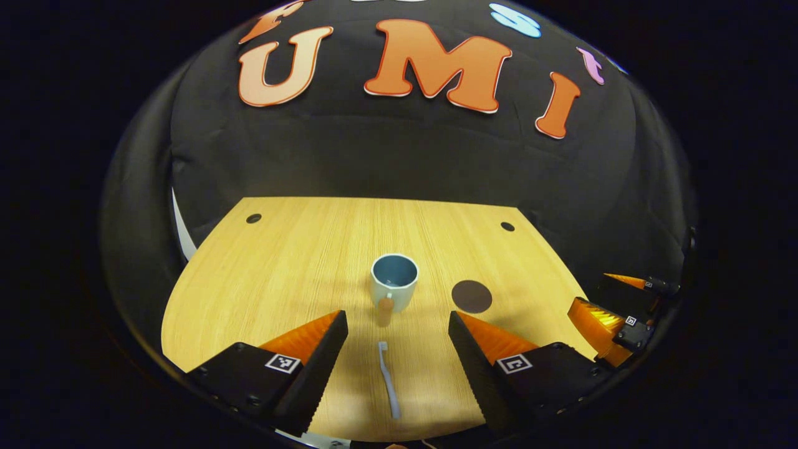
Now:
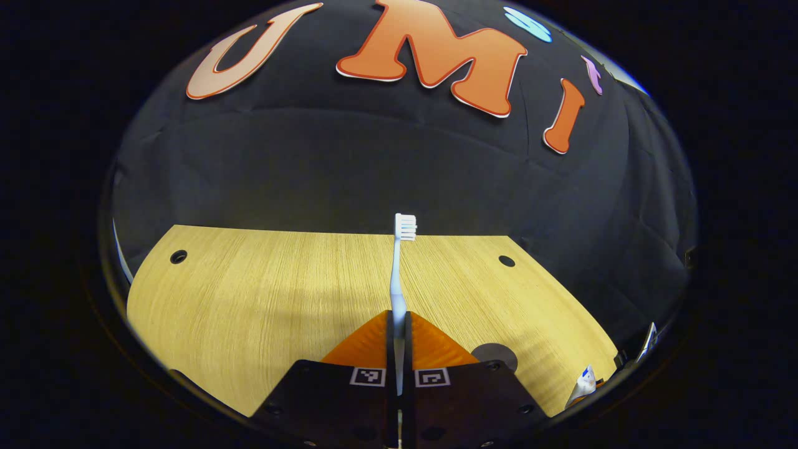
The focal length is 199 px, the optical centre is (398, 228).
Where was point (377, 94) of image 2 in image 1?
[395, 104]
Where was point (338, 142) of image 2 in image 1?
[374, 140]
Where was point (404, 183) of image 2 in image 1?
[422, 164]
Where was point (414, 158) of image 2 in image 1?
[426, 147]
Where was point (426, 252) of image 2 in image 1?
[440, 214]
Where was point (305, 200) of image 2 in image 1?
[356, 177]
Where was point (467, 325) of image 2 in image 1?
[458, 265]
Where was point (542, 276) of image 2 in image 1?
[538, 243]
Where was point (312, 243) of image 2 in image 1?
[360, 205]
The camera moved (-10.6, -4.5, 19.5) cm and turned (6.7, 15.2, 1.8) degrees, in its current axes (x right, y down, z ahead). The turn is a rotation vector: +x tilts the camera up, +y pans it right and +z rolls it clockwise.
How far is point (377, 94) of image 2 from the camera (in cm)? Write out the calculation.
Match in image 1: (395, 104)
Lens distortion: too large to triangulate
Depth ~ 28.2 cm
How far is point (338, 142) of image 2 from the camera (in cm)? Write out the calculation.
Match in image 1: (374, 140)
Lens distortion: too large to triangulate
Depth ~ 33.2 cm
